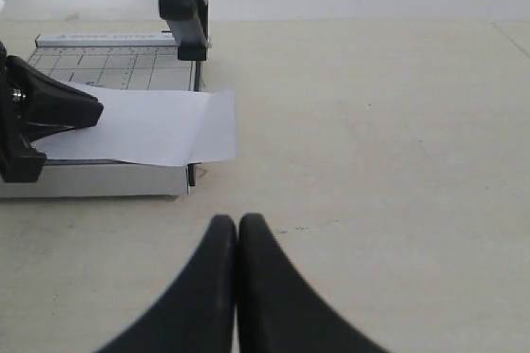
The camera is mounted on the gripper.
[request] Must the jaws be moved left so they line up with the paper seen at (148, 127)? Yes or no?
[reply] yes
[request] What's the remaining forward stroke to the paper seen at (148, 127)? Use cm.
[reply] 27.0 centimeters in the pointing direction.
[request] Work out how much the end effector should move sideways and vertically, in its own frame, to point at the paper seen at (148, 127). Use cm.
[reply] It's 7.2 centimeters to the left and 6.8 centimeters down in the gripper's frame.
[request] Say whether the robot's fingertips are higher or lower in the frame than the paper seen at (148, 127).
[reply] In the frame, the robot's fingertips appear lower than the paper seen at (148, 127).
